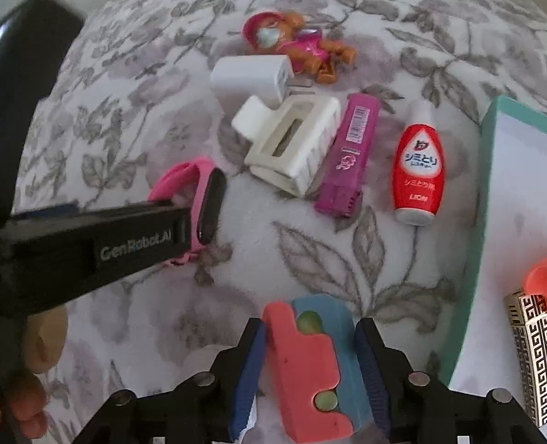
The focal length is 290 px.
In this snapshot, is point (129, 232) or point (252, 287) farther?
point (252, 287)

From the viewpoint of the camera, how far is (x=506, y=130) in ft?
0.42

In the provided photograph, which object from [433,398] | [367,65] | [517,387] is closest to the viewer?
[433,398]

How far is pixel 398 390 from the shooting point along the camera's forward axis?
0.06 m

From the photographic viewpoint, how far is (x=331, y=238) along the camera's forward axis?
0.477 ft

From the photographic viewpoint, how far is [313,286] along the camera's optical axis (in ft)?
0.46

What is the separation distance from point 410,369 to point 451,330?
0.207 feet

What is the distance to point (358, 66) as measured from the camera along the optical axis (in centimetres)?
17.4

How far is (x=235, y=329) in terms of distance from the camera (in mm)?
144

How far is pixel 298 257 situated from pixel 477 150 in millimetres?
128

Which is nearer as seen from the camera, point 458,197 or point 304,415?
point 304,415

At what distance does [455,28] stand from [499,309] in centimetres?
23.1

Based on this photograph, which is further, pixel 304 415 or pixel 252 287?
pixel 252 287

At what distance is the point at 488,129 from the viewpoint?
4.72 inches

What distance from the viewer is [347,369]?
9.8cm

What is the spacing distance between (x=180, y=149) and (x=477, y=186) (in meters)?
0.19

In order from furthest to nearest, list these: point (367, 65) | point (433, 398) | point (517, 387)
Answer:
point (367, 65) → point (517, 387) → point (433, 398)

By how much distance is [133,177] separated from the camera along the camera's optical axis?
0.20 metres

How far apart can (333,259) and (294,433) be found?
8.6 cm

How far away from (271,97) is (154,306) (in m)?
0.14

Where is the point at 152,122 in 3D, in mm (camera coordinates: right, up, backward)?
(-101, 84, -210)

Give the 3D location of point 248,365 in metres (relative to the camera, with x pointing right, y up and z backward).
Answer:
(-0.009, -0.046, -0.083)

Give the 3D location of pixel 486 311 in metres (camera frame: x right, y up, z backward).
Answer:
(0.108, -0.044, -0.110)
